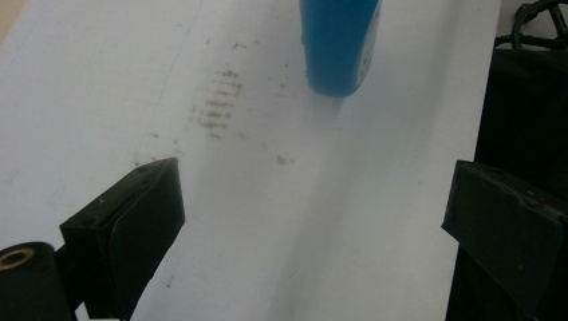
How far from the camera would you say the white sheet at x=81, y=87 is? 29.8 cm.
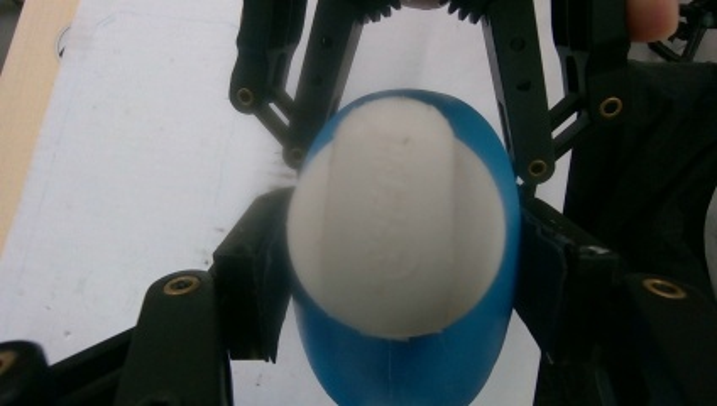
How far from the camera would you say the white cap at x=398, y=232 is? 7.3 cm.
